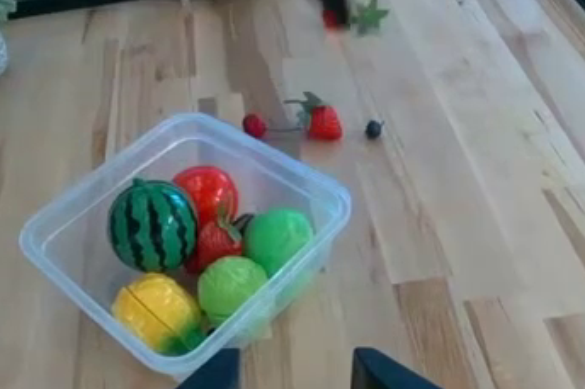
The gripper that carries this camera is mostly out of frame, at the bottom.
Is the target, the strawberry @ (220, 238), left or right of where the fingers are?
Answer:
Left.
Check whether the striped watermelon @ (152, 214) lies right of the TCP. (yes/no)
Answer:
No.
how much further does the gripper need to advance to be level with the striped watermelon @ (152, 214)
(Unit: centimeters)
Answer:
26.6 cm.
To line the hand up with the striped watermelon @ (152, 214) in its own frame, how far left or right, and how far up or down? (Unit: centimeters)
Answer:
7.9 cm to the left and 3.8 cm down.
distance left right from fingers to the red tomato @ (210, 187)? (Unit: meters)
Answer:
0.042 m to the left.
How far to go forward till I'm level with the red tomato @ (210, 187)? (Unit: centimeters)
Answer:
29.5 cm.
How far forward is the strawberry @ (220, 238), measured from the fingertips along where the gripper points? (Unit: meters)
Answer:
0.266 m.
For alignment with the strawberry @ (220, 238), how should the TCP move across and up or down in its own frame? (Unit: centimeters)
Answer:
3.4 cm to the left and 5.4 cm down.
